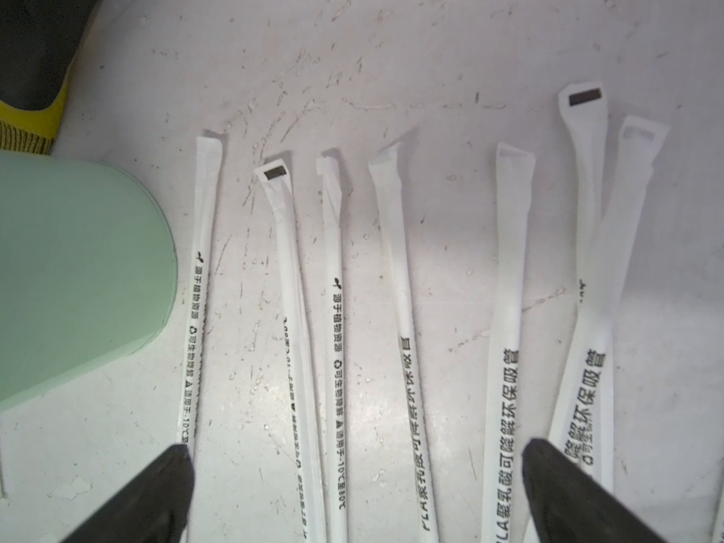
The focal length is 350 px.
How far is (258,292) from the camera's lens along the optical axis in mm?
179

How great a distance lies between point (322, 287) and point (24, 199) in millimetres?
116

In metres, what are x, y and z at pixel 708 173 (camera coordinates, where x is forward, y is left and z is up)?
(0.133, -0.129, 0.034)

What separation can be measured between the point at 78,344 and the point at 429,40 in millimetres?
185

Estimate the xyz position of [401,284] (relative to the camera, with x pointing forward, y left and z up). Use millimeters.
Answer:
(157, -18, -5)

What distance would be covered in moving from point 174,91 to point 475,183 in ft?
0.50

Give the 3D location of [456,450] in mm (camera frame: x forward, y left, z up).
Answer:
(169, -45, -79)

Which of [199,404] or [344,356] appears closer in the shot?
[344,356]

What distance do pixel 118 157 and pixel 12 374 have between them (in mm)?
114

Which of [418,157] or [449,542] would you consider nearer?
[418,157]

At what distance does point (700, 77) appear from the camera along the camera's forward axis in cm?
12.9

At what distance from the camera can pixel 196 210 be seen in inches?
6.88

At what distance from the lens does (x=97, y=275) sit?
0.461 ft

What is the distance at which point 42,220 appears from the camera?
12.3 cm

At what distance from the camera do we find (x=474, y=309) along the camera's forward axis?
15.8 centimetres

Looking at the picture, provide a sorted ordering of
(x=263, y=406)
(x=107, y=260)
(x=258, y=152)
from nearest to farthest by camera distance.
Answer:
(x=107, y=260) < (x=258, y=152) < (x=263, y=406)

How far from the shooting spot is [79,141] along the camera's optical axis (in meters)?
0.19

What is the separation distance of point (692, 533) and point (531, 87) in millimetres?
186

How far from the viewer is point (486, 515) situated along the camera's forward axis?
168 millimetres

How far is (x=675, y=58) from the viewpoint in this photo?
13.0 cm

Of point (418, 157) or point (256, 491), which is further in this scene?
point (256, 491)

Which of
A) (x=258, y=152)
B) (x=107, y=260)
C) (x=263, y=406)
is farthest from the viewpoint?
(x=263, y=406)

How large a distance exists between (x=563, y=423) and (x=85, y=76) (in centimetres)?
28.2
